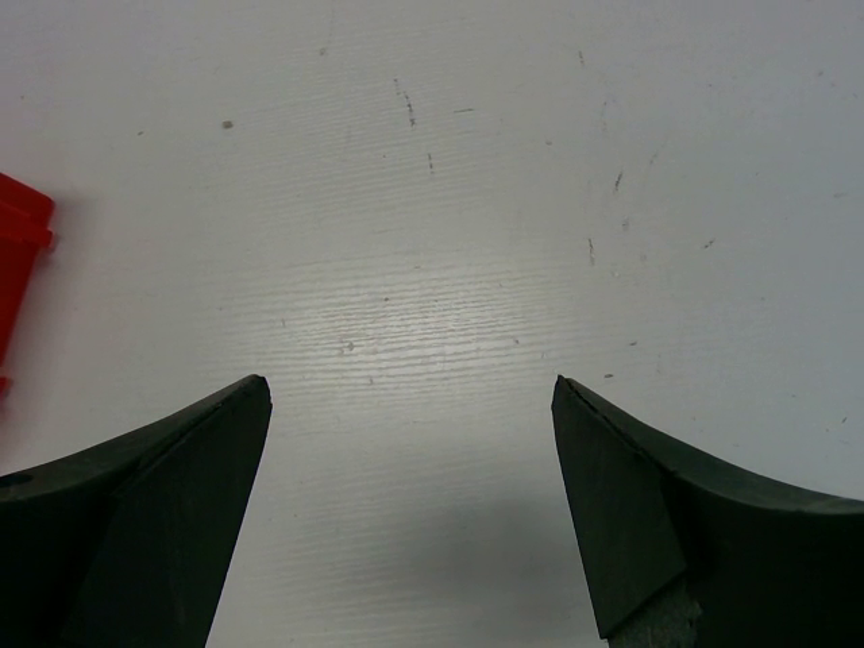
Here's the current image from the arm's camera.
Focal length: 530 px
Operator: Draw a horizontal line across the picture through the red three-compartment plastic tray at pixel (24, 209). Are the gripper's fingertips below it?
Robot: Yes.
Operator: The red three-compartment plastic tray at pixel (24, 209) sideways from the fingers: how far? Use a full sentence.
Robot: Taken left-right from the claw, the red three-compartment plastic tray at pixel (24, 209) is located 22.6cm to the left.
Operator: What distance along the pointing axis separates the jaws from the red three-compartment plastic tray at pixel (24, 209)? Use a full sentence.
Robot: In the pointing direction, the distance still to close between the jaws and the red three-compartment plastic tray at pixel (24, 209) is 15.8cm.
